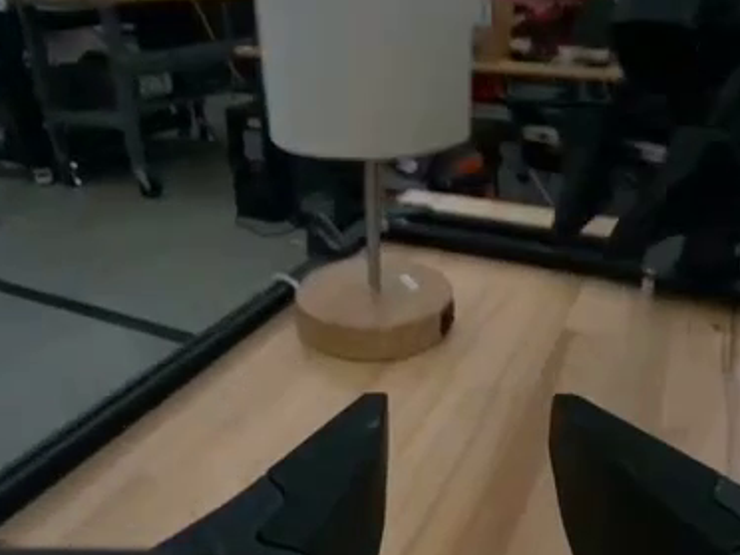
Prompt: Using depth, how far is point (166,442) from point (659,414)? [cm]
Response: About 35.0 centimetres.

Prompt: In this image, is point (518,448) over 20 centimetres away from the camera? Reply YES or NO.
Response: YES.

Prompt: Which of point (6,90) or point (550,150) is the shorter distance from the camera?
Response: Point (550,150).

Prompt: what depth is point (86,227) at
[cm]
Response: About 319.8 centimetres.

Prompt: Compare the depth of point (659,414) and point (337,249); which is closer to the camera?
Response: Point (659,414).

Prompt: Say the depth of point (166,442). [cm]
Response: About 44.7 centimetres.

